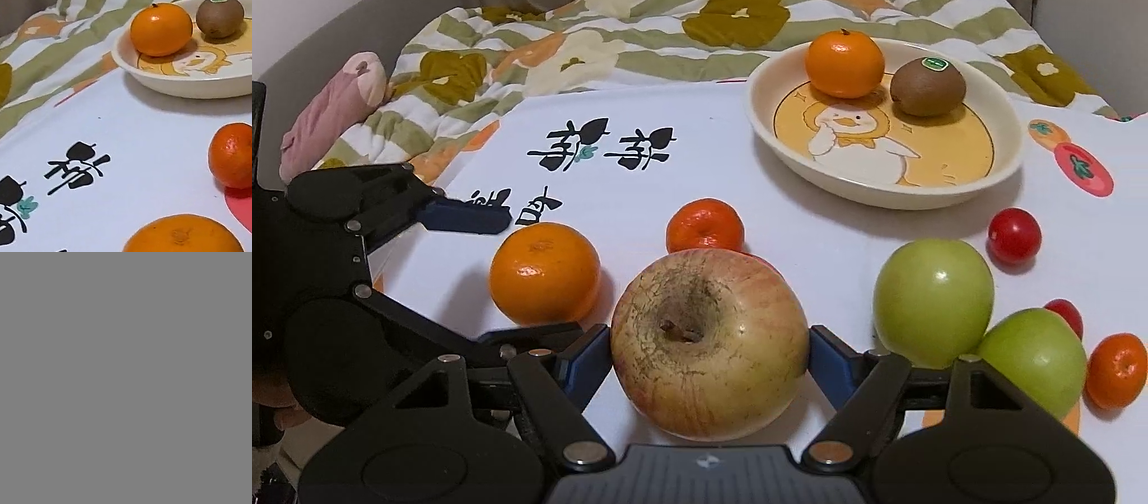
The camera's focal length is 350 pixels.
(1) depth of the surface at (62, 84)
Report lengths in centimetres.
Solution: 76.1
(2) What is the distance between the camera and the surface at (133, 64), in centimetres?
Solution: 33.1
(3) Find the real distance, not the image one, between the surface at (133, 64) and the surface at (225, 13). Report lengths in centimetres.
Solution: 10.5
